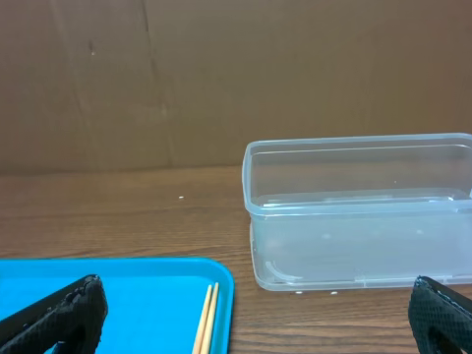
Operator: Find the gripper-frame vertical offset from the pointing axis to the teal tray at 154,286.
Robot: 0.182 m down.
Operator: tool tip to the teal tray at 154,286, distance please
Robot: 0.287 m.
